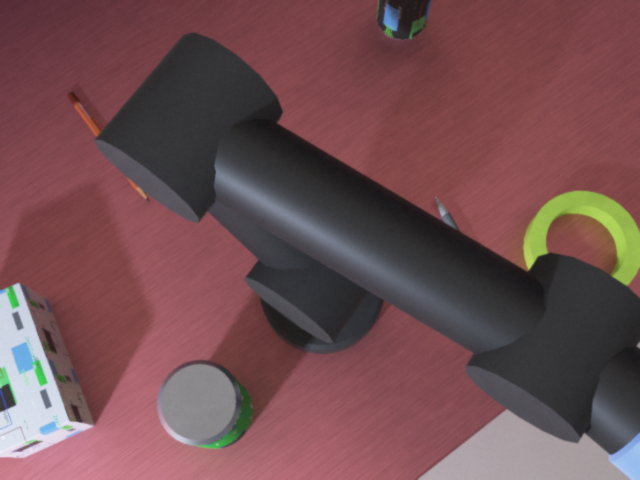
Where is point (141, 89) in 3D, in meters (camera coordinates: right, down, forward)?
(-0.119, -0.100, 0.535)

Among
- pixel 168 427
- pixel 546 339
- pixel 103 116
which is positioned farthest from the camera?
pixel 103 116

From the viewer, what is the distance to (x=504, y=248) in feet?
2.58

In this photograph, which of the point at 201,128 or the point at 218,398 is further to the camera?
the point at 218,398

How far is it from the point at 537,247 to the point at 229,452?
344mm

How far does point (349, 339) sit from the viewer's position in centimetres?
72.7

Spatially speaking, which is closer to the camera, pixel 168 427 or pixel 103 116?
pixel 168 427

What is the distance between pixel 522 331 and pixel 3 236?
518mm

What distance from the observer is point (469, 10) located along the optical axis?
0.86 meters

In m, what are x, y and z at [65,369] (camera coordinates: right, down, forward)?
(-0.228, 0.116, 0.722)

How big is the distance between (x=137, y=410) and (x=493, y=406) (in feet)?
1.08

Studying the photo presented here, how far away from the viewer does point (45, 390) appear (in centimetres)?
67.3

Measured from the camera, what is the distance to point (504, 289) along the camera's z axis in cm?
52.5

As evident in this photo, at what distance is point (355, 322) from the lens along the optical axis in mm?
730

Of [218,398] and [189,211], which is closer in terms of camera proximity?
[189,211]

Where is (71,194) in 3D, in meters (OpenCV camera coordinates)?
(-0.247, -0.045, 0.800)

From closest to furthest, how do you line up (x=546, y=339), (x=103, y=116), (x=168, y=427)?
(x=546, y=339) < (x=168, y=427) < (x=103, y=116)

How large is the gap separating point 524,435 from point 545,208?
2.582ft

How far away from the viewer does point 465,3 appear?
0.86m

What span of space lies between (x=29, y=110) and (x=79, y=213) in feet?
0.41

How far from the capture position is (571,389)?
50.7cm

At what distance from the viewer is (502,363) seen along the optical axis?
0.52 metres

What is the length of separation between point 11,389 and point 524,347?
1.386ft
